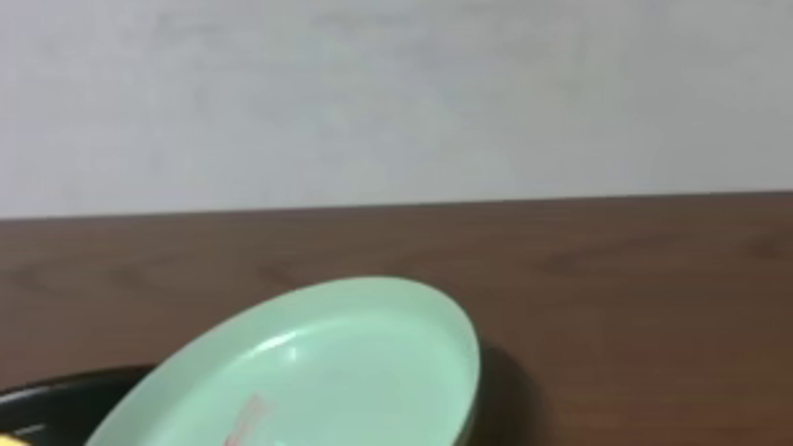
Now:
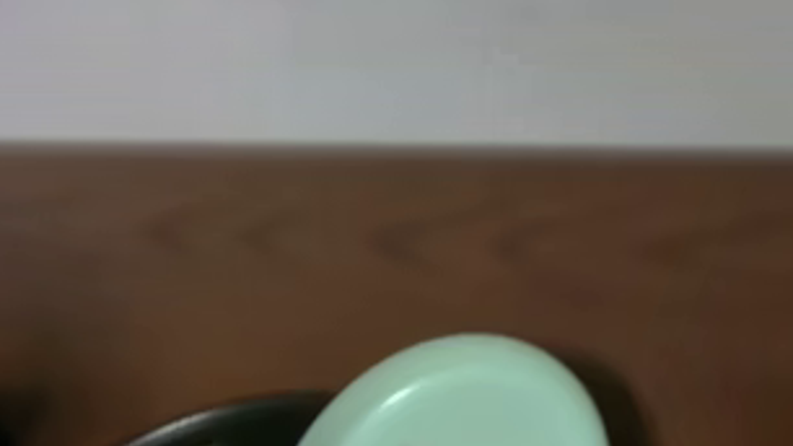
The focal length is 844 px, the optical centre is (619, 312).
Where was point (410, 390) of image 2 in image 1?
[272, 344]
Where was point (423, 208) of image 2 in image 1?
[313, 249]
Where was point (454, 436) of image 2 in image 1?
[312, 382]
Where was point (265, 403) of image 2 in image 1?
[100, 378]
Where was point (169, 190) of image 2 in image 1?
[47, 250]
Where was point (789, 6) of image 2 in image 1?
[668, 39]
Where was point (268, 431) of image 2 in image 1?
[101, 407]
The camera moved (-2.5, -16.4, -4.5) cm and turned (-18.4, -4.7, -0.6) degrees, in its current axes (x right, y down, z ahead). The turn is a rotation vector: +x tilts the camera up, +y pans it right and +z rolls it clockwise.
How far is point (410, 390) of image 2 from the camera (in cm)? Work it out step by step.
Match in image 1: (272, 344)
Lens distortion: small
With the camera's turn undone = (272, 344) rotated by (18.4, 4.7, 0.6) degrees = (340, 66)
Shift in y = 66 - 390 = -324 px
Pixels from centre = 66 - 312 = -246 px
Depth = (focal length · move down - pixels from centre · move ahead) / shift = (844 · (-16.4) - (-246) · (-4.5)) / (-324) = (-13841.6 - 1107) / (-324) = -14948.6 / (-324) = 46.1 cm
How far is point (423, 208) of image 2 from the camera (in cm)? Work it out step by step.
Match in image 1: (313, 249)
Lens distortion: small
With the camera's turn undone = (313, 249) rotated by (18.4, 4.7, 0.6) degrees = (371, -38)
Shift in y = -38 - 208 = -246 px
Pixels from centre = -38 - 312 = -350 px
Depth = (focal length · move down - pixels from centre · move ahead) / shift = (844 · (-16.4) - (-350) · (-4.5)) / (-246) = (-13841.6 - 1575) / (-246) = -15416.6 / (-246) = 62.7 cm
